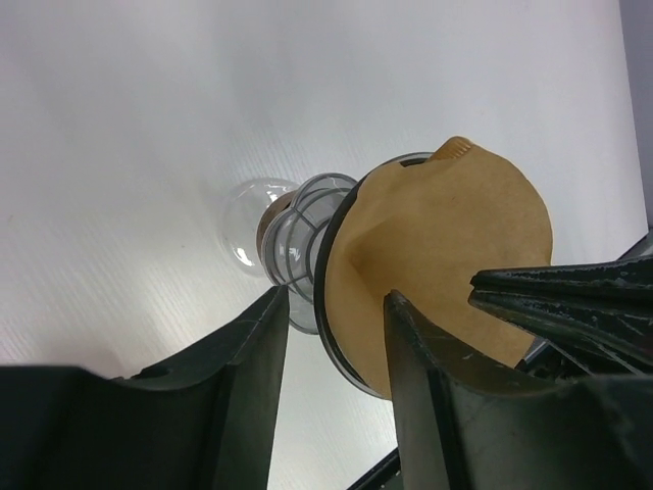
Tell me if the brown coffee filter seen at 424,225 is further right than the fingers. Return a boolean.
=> True
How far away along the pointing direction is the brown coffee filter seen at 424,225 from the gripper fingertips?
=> 19 mm.
